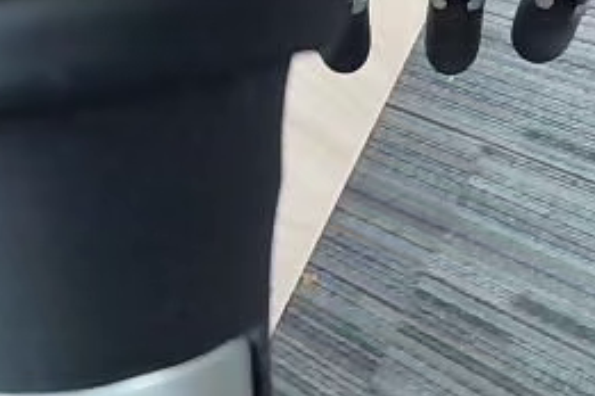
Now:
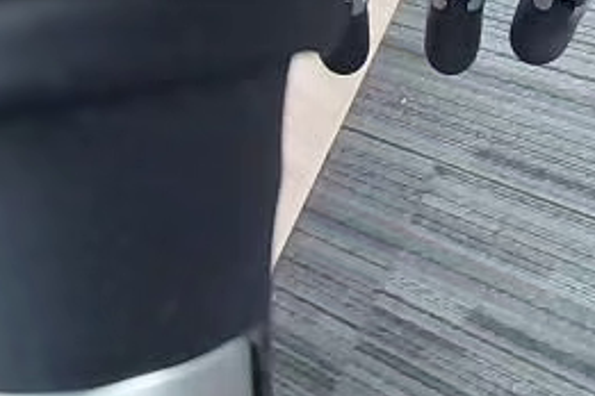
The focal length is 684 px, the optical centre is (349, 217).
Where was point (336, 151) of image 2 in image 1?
[379, 129]
